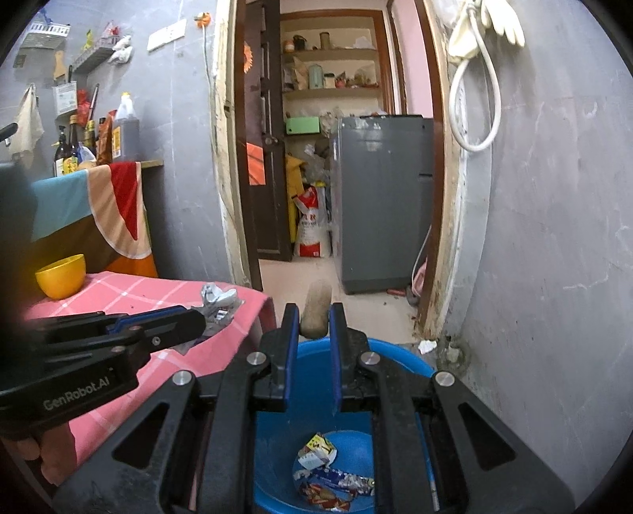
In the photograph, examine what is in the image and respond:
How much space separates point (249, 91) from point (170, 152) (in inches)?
36.15

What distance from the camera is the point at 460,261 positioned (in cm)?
68.9

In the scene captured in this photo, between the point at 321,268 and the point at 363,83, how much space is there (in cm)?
147.7

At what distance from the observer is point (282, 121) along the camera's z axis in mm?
1343

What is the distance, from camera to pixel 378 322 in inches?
38.82

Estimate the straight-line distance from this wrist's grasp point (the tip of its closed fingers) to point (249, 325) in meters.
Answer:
0.198

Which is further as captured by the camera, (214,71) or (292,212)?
(292,212)

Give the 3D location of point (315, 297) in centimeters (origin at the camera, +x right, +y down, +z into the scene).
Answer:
(0.1, 2.3, 12.0)

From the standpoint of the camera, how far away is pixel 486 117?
506 millimetres

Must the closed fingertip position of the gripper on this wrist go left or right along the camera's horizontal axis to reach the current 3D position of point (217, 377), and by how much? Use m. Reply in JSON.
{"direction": "left", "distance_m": 0.033}

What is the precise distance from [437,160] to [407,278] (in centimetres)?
63.9

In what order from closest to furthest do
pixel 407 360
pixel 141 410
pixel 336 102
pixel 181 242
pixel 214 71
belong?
1. pixel 141 410
2. pixel 407 360
3. pixel 214 71
4. pixel 181 242
5. pixel 336 102

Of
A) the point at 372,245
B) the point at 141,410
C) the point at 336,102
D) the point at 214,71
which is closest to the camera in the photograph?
the point at 141,410

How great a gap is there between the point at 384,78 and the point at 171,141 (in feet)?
5.332

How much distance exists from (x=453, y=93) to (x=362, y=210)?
26.00 inches

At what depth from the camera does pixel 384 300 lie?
1.130m

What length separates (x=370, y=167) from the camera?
964 mm

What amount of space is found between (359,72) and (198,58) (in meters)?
1.503

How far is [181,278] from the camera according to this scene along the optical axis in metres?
0.809

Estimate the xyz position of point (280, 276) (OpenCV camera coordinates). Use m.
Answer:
(-0.191, 0.150, 1.446)

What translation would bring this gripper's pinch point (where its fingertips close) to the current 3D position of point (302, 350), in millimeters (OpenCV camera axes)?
(-16, 108, 205)

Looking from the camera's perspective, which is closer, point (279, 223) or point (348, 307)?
point (348, 307)

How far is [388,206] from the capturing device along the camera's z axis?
1020 millimetres

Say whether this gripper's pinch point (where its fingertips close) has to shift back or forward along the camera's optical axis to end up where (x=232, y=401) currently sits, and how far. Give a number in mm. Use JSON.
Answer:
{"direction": "back", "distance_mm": 74}

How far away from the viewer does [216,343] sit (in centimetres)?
24.0

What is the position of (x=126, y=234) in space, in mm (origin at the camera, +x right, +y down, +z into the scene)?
(-512, -46, 525)

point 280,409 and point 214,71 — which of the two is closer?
point 280,409
